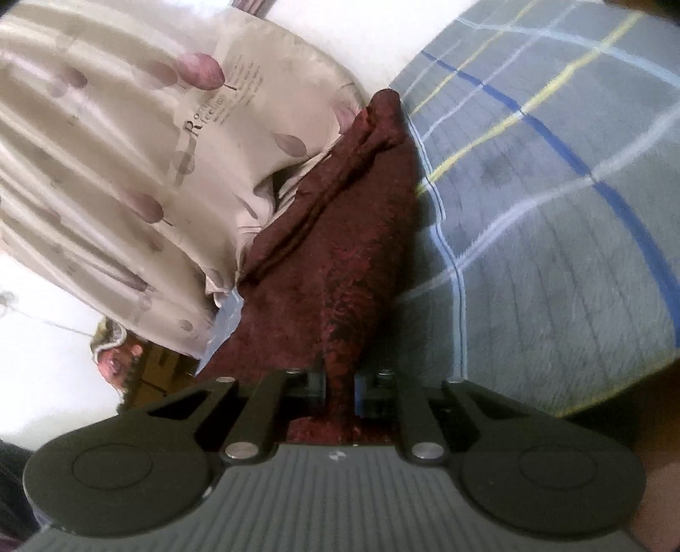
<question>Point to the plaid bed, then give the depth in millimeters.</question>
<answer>(x=553, y=212), 130 mm</answer>
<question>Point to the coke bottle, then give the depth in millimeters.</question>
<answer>This photo doesn't show any coke bottle.</answer>
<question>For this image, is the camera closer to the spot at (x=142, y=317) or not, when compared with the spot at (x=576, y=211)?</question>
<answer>no</answer>
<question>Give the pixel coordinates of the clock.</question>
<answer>I don't see any clock in this image.</answer>
